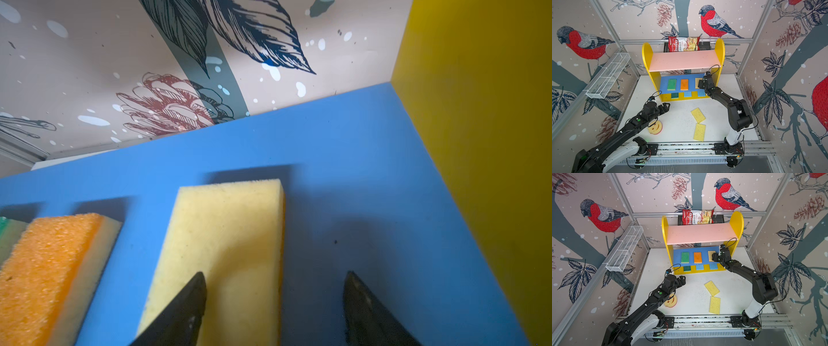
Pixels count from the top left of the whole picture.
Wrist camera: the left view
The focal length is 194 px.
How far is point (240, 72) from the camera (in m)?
0.34
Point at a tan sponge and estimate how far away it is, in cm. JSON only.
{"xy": [230, 239], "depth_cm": 10.6}
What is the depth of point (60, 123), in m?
0.46
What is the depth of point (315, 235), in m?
0.12
